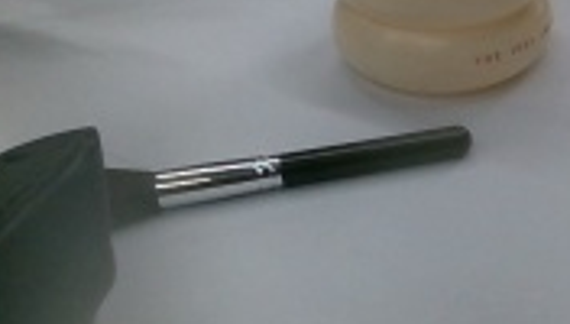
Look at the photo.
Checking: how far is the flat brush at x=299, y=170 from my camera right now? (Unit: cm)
26.8cm
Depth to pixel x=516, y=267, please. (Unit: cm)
22.5cm
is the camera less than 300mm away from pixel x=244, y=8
No
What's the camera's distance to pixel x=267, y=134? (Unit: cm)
30.4cm
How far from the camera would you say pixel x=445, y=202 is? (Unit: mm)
253mm
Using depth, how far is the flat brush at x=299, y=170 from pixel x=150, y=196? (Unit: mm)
55mm
